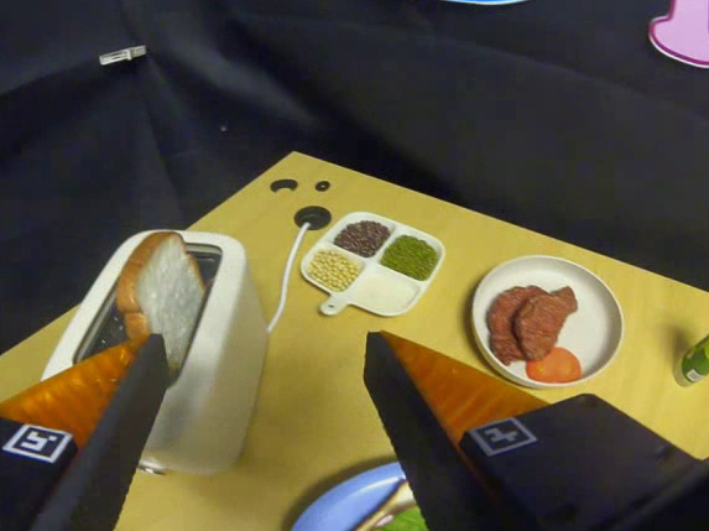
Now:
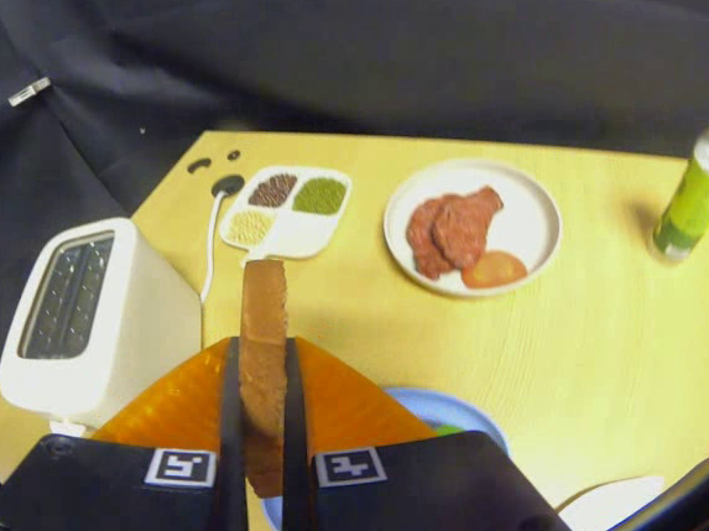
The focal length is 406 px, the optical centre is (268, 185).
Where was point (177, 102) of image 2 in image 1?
[271, 110]
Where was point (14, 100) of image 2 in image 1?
[104, 59]
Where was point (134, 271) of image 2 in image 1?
[238, 295]
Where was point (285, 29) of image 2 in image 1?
[422, 74]
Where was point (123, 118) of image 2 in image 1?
[207, 108]
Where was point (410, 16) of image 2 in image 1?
[549, 99]
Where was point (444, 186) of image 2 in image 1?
[533, 278]
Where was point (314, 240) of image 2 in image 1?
[400, 301]
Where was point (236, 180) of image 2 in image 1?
[322, 213]
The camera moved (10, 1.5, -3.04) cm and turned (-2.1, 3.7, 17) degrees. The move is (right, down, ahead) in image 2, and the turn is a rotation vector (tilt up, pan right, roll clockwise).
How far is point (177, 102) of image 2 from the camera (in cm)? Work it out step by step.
Match in image 1: (271, 110)
Lens distortion: too large to triangulate
Depth by eye ≈ 83.1 cm
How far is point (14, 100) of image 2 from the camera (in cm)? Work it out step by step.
Match in image 1: (104, 59)
Lens distortion: too large to triangulate
Depth by eye ≈ 77.4 cm
